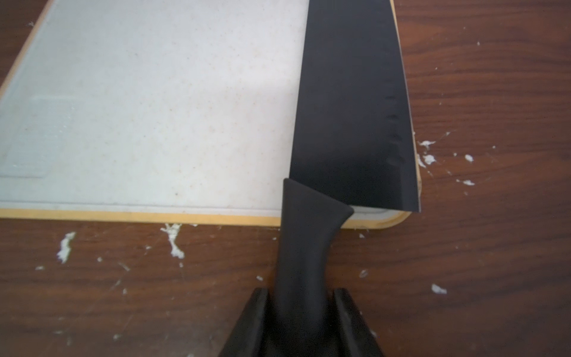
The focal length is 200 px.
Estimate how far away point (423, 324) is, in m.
0.10
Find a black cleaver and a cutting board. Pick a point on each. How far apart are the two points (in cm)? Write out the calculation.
Black cleaver: at (354, 156), depth ≈ 11.4 cm
Cutting board: at (149, 93), depth ≈ 13.4 cm
Difference in the image plane ≈ 13.8 cm
Depth difference = 13.4 − 11.4 = 2.0 cm
Straight-line distance = √(difference in the image plane² + depth difference²) = √(13.8² + 2.0²) = 13.9 cm
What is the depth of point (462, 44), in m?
0.15
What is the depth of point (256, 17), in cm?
15.3
